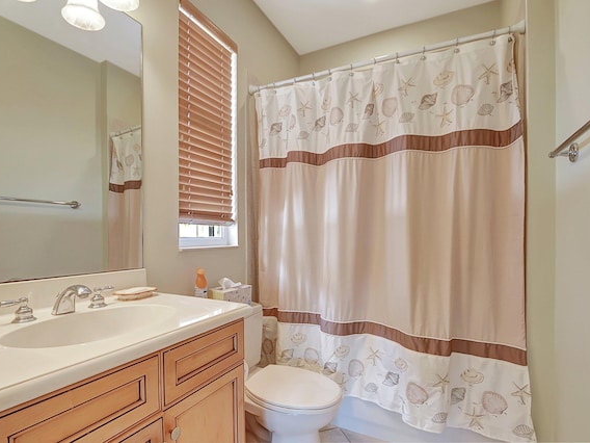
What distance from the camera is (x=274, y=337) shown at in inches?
73.3

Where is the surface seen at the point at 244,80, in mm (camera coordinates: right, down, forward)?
(-338, -950, 1920)

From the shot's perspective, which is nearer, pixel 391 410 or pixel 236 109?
pixel 391 410

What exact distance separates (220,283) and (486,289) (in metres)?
1.37

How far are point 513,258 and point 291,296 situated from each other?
3.92ft

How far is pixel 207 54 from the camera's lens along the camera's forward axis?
1.64 meters

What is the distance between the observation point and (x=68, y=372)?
54cm

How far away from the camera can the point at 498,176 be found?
1.37 meters

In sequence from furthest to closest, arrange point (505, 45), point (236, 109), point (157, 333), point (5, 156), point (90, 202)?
1. point (236, 109)
2. point (505, 45)
3. point (90, 202)
4. point (5, 156)
5. point (157, 333)

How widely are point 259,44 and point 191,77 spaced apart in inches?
30.1

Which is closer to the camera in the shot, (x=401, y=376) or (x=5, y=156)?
(x=5, y=156)

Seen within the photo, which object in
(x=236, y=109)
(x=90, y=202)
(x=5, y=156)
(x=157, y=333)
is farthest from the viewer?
(x=236, y=109)

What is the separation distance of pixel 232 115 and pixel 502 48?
4.90 ft

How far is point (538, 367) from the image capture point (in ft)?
4.17

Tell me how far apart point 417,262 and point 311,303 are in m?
0.68

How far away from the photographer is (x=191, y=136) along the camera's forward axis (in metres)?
1.54

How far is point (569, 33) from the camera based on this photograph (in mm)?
1101

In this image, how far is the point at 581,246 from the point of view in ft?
3.32

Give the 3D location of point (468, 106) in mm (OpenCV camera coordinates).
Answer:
(868, -572, 1397)

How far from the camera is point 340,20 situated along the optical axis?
2.11 m

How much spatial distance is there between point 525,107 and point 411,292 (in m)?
1.04

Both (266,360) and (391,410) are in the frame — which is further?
(266,360)

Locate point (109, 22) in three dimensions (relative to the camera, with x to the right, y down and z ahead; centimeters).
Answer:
(-75, -81, 117)
